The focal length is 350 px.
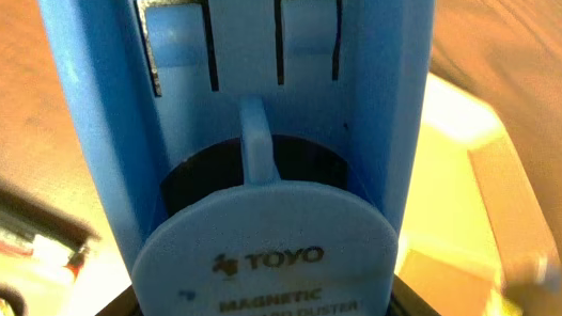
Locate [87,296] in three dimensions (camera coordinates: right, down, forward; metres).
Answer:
(-0.151, 0.108, 0.259)

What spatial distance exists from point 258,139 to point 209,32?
2.3 centimetres

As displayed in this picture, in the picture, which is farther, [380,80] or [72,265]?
[72,265]

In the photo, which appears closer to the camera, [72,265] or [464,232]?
[72,265]

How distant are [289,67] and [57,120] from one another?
0.239 meters

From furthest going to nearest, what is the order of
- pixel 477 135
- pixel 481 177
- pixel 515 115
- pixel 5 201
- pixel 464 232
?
pixel 515 115
pixel 477 135
pixel 481 177
pixel 464 232
pixel 5 201

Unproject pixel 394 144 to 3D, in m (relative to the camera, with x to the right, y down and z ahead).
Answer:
(0.020, -0.002, 0.063)

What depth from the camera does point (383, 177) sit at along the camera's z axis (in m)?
0.066

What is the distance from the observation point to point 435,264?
31.3cm

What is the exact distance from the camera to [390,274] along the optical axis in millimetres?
69

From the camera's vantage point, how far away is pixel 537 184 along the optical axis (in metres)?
0.405

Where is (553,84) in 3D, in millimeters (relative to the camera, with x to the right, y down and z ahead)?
(304, -82, 401)

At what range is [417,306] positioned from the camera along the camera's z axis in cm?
7.2

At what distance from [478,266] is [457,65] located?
196mm

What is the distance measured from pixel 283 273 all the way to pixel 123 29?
5.3cm

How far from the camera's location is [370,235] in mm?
63

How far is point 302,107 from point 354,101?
0.011 metres

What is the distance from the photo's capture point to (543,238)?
0.836 ft

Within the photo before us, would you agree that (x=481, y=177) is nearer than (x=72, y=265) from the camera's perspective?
No

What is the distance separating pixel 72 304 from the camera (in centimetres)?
25.6

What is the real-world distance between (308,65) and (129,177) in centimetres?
4.0

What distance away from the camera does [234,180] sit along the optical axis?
0.241 feet

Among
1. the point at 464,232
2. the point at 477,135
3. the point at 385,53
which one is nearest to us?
the point at 385,53
